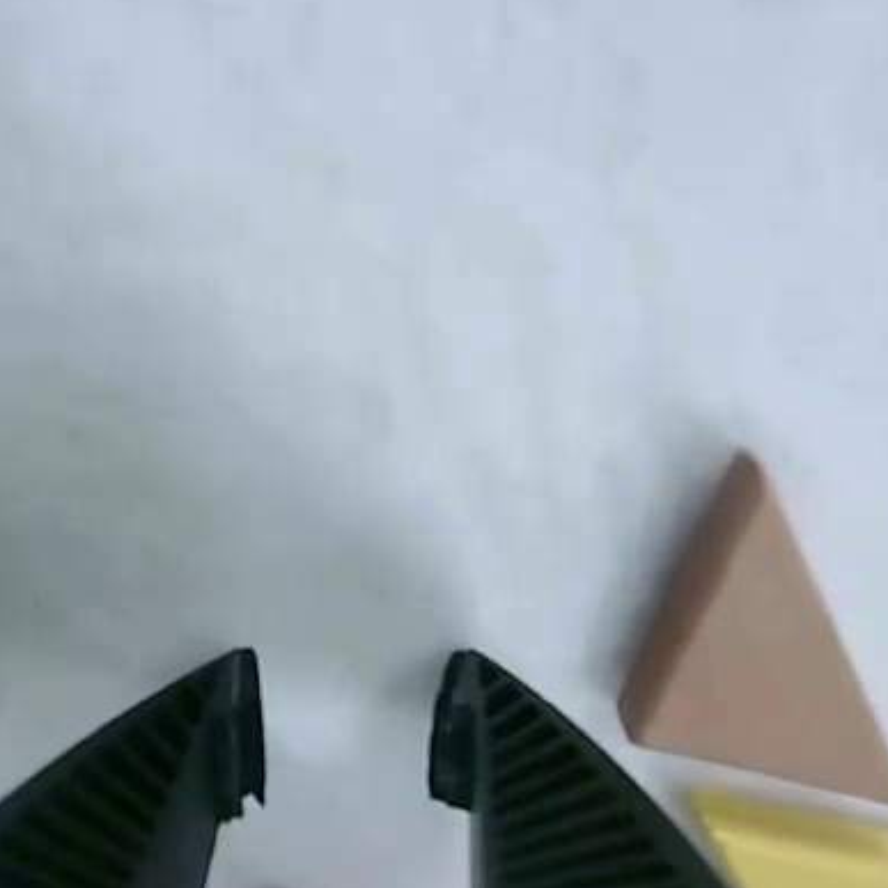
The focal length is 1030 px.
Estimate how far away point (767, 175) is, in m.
0.096
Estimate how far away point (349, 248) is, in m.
0.101
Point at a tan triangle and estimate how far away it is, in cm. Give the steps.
Pixel: (758, 639)
Edge pixels: (620, 721), (834, 626)
Size in pixels = √((834 − 620)² + (721 − 626)²) = 234 px
True size ≈ 2.5 cm
Distance from the camera = focal length × true size ÷ size in pixels = 1030 × 2.5 ÷ 234 = 11.0 cm
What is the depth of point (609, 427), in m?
0.107
